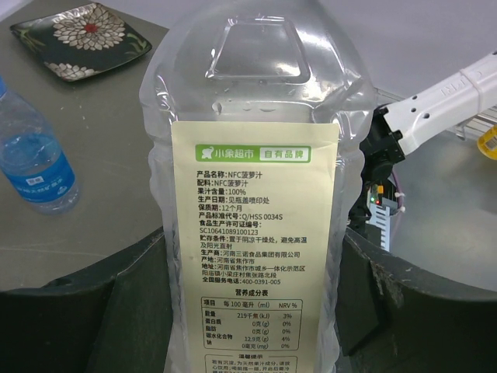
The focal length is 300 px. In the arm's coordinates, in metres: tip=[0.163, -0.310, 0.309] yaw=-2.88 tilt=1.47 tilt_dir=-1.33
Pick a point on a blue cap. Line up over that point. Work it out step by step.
Blue cap: pixel (2, 85)
Where the gripper would land: (254, 226)
Offset right in the image ~ -0.217 m
Offset up in the image ~ 0.157 m
Image right, in the arm's axes = (cos(yaw), sin(yaw)) = (cos(-2.88), sin(-2.88)) = (-0.966, -0.259)
Image up, in the arm's axes = (-sin(yaw), cos(yaw)) = (0.259, -0.966)
Move = offset right * image right + offset up * image up = -0.217 * (-0.966, -0.259) + 0.157 * (0.259, -0.966) = (0.250, -0.095) m
Goal = tip + move = (0.163, -0.310) + (0.250, -0.095) = (0.413, -0.405) m
Length of the move = sqrt(0.250**2 + (-0.095)**2) = 0.267 m
Lined up already (within 0.02 m)? 0.267 >= 0.02, so no
